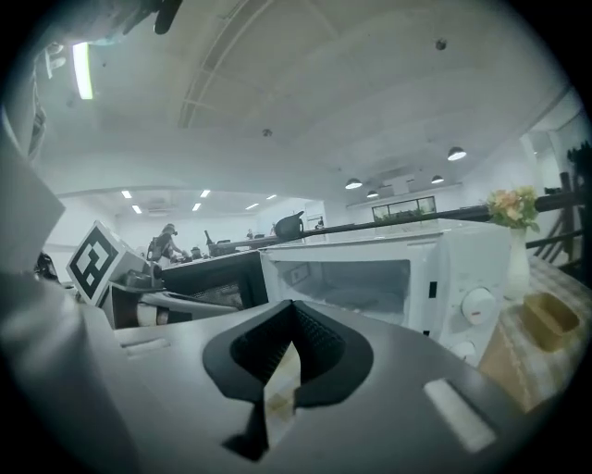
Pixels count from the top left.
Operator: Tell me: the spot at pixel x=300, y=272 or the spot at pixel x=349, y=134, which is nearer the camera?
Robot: In the comparison between the spot at pixel x=300, y=272 and the spot at pixel x=349, y=134, the closer to the camera is the spot at pixel x=300, y=272.
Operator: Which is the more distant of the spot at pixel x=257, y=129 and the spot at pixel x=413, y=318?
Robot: Of the spot at pixel x=257, y=129 and the spot at pixel x=413, y=318, the camera is farther from the spot at pixel x=257, y=129.
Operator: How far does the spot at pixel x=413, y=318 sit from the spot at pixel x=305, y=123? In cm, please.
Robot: The Euclidean distance from the spot at pixel x=305, y=123 to the spot at pixel x=413, y=318 measures 306 cm.
